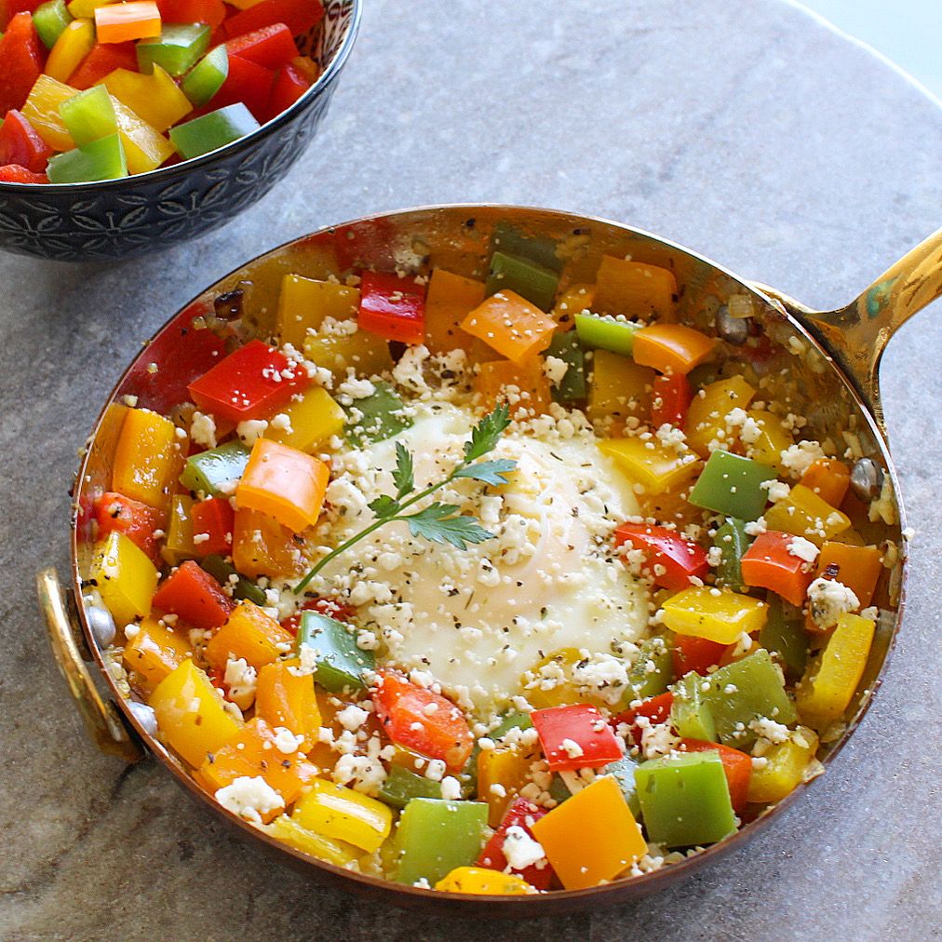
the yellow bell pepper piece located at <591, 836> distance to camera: 30.8 cm
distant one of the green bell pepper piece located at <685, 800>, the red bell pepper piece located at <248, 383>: the red bell pepper piece
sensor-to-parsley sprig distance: 34.2 cm
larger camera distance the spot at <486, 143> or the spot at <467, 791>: the spot at <486, 143>
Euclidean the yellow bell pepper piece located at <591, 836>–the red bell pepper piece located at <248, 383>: 12.6 cm
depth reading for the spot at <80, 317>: 39.8 cm
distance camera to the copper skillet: 37.6 cm
